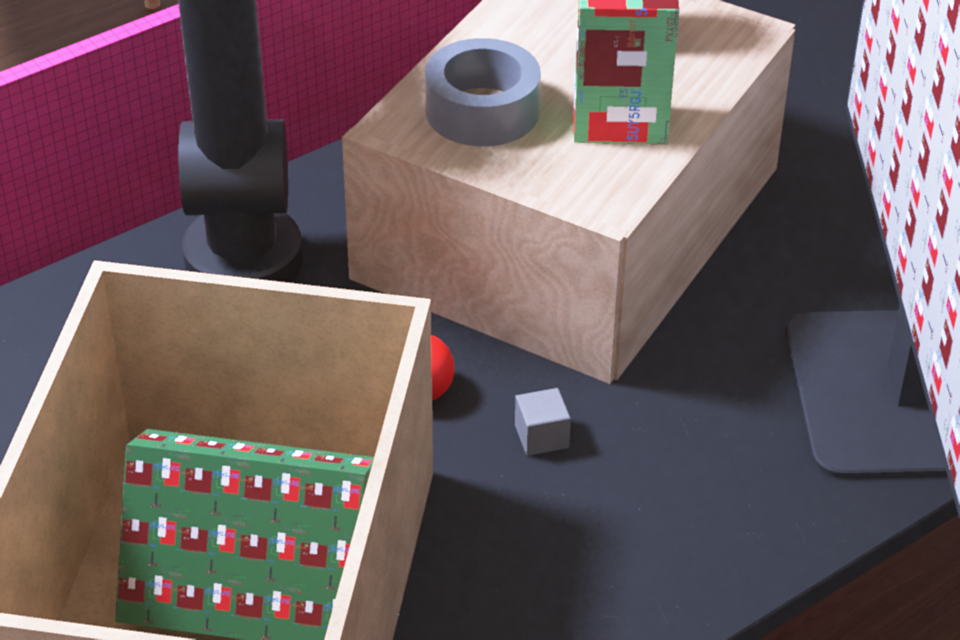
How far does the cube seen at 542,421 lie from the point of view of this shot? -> Somewhere near 1.89 m.
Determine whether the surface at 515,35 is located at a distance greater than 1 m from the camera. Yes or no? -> yes
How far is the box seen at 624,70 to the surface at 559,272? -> Around 0.20 m, point to point.
